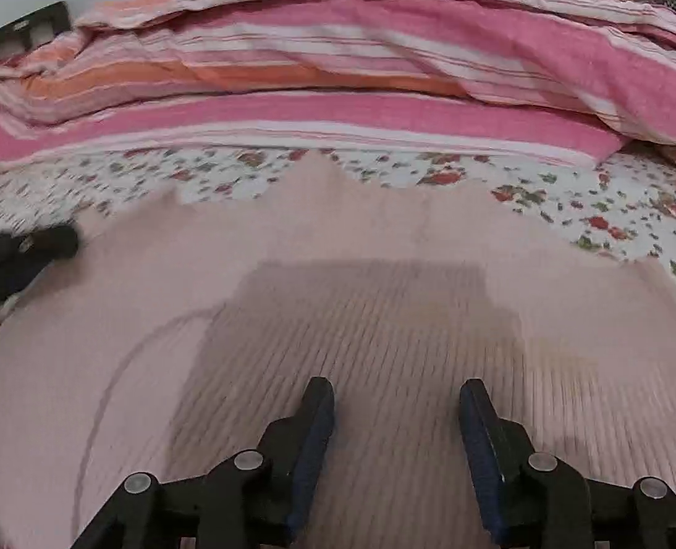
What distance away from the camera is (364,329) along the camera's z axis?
14.6 cm

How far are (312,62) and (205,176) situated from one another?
0.168m

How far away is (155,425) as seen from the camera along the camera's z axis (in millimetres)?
119

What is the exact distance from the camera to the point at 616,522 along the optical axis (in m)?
0.050

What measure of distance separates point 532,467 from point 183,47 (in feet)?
1.701

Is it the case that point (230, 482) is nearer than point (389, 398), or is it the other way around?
point (230, 482)

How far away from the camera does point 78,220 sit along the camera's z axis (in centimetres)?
28.5

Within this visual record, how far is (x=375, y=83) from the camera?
36.5cm

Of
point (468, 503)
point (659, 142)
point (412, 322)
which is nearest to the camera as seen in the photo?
point (468, 503)

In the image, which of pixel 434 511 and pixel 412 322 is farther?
pixel 412 322

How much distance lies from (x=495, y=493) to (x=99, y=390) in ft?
0.482

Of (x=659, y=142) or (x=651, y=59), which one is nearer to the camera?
(x=651, y=59)

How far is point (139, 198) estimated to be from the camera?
300 mm

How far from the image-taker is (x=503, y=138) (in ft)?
0.996

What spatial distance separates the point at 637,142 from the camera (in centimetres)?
33.0

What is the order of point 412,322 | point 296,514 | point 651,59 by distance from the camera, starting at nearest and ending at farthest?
1. point 296,514
2. point 412,322
3. point 651,59

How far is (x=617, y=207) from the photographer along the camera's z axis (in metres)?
0.235

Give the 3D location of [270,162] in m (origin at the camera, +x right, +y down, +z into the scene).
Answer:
(-0.062, -0.099, 0.328)

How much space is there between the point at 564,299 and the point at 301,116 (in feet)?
1.001

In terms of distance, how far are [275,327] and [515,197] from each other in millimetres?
195

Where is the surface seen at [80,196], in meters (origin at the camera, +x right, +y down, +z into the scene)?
(-0.274, -0.084, 0.327)

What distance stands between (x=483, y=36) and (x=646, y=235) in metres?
0.227

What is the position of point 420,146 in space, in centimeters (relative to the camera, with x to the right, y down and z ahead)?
(6.9, -11.2, 31.4)
